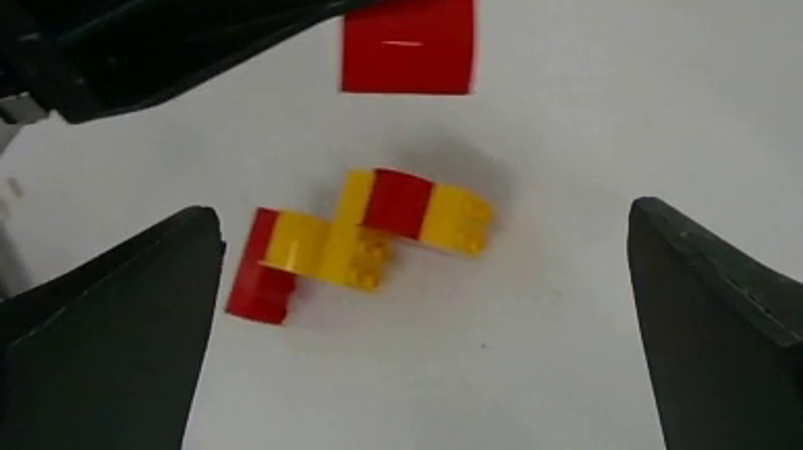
If the yellow lego at (x=459, y=216) were put where the red lego at (x=409, y=44) is and the red lego at (x=409, y=44) where the yellow lego at (x=459, y=216) is, would the red lego at (x=409, y=44) be moving toward the camera?
A: no
B: yes
A: no
After rotating the image 180 degrees, would the red lego at (x=409, y=44) be shown higher than the yellow lego at (x=459, y=216)?
A: yes
B: no
B: no
A time-of-flight sensor at the camera times light round trips. Which gives the shorter round trip: the red lego at (x=409, y=44) or the yellow lego at (x=459, y=216)?
A: the red lego
B: the yellow lego
A: the red lego
